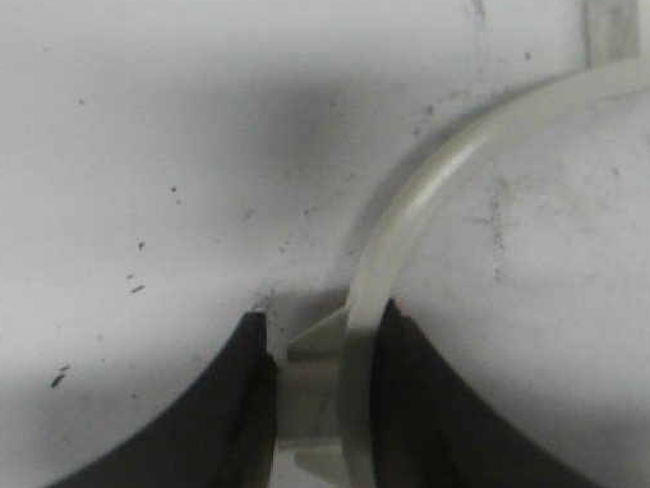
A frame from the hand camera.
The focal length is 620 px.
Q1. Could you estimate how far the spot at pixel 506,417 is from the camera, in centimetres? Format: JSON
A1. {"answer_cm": 13.6}

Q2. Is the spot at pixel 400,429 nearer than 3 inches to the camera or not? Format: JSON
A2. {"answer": false}

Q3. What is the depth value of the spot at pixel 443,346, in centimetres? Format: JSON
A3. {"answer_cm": 13.4}

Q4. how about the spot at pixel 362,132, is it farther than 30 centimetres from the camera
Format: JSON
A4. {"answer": false}

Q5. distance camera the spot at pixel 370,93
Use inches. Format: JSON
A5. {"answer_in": 5.1}

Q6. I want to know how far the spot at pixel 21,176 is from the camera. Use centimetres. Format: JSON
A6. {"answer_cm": 13.0}

